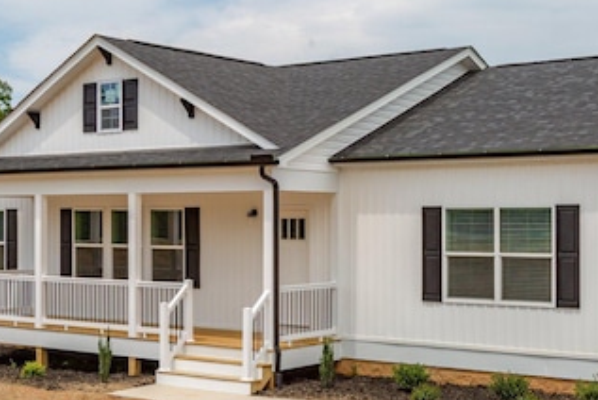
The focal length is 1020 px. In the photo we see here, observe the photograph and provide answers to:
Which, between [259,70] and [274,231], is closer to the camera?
[274,231]

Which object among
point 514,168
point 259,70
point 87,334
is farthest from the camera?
point 259,70

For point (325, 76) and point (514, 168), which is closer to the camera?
point (514, 168)

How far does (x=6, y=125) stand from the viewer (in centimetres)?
1979

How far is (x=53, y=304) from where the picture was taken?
18.6m

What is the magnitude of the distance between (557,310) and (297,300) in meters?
4.09

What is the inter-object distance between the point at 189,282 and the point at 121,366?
2.73 metres

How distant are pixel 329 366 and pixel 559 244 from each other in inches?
156

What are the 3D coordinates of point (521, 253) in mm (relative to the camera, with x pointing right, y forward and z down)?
(3203, 14547, 774)

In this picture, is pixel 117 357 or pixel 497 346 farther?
pixel 117 357

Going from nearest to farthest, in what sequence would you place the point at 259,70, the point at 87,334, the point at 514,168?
the point at 514,168, the point at 87,334, the point at 259,70

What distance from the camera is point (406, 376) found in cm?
1491

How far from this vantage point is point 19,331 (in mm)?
18766

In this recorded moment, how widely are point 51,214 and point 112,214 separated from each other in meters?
1.78

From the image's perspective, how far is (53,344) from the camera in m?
18.2

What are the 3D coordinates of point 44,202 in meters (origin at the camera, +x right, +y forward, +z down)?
(-4.78, 19.37, 0.06)

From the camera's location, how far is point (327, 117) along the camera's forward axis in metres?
16.9

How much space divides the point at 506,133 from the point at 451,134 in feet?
3.18

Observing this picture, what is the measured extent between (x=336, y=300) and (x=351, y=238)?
105cm

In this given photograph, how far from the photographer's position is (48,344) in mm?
18268

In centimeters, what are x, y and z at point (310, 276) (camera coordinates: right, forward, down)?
(19, 1711, 129)

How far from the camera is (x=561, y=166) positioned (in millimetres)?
14221

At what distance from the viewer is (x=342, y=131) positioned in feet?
54.7
